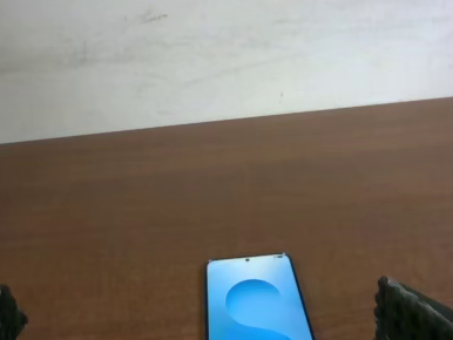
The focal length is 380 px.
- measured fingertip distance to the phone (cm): 19.4
